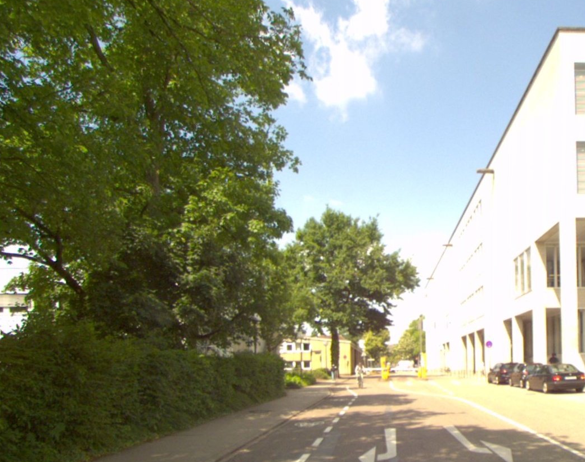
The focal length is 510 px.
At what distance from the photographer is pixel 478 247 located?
50640 millimetres

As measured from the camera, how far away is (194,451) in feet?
33.8

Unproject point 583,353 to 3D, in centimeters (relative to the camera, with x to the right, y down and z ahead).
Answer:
(1813, 704, 2842)

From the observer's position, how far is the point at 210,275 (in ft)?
52.4

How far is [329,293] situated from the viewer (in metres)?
53.8

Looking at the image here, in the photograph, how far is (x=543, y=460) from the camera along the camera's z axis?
703cm

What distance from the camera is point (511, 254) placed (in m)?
36.9

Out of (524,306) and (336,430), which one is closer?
(336,430)

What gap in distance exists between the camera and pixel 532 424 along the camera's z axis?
11148 millimetres

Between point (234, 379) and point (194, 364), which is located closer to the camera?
point (194, 364)

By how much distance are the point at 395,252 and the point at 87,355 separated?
45.2 metres

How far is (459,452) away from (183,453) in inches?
210

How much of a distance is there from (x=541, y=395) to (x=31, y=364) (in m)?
19.7

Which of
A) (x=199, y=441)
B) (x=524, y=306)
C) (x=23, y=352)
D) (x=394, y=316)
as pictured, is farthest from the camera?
(x=394, y=316)

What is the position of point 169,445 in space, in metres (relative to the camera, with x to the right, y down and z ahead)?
(-2.59, 4.52, 11.09)

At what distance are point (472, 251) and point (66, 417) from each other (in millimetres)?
50799

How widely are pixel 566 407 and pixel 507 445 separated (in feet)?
28.0

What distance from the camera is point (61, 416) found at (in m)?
8.53

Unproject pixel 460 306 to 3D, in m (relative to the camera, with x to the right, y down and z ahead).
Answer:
(21.07, 8.65, 61.60)

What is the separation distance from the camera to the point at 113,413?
35.2 ft

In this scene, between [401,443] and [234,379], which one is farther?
[234,379]

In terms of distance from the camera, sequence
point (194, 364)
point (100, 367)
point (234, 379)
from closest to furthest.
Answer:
point (100, 367)
point (194, 364)
point (234, 379)

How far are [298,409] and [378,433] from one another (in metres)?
7.33
